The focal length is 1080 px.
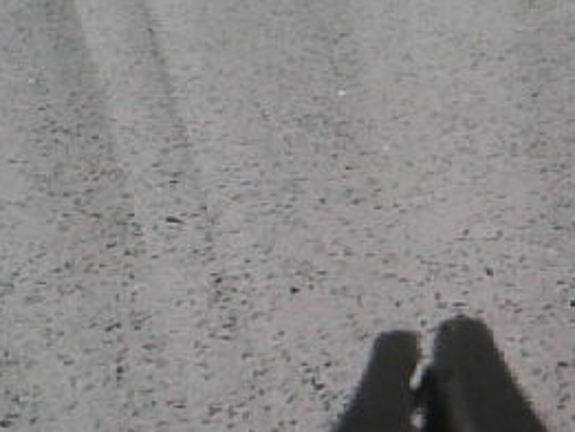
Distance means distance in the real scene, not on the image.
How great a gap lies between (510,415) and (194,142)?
297 mm

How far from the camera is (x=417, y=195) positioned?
1.082 ft

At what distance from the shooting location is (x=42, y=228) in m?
0.342

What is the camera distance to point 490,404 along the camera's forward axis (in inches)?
3.70

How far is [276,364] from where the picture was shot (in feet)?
0.881

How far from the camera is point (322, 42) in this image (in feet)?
1.484

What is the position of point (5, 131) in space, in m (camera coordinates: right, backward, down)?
(-0.101, -0.410, -0.032)

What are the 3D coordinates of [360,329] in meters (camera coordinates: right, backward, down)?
(0.018, -0.276, 0.028)

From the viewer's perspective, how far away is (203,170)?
1.190 ft

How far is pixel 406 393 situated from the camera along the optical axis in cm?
9.7

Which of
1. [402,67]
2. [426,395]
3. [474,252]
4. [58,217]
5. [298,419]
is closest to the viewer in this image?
[426,395]

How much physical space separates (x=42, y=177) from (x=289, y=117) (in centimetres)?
8.5

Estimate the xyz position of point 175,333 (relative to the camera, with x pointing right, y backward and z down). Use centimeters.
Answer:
(-2.8, -28.5, 2.9)

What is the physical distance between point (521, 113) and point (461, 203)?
6.5 centimetres

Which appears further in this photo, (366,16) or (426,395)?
(366,16)

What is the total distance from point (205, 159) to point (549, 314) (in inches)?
5.61

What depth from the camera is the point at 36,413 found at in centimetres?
26.6

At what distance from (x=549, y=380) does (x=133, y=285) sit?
0.389 feet

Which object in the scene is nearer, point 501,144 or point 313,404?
point 313,404

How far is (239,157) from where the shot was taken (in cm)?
36.8

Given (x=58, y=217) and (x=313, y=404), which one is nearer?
(x=313, y=404)

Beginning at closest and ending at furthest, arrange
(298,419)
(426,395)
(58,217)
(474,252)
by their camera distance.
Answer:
1. (426,395)
2. (298,419)
3. (474,252)
4. (58,217)

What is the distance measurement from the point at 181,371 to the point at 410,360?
6.78 inches
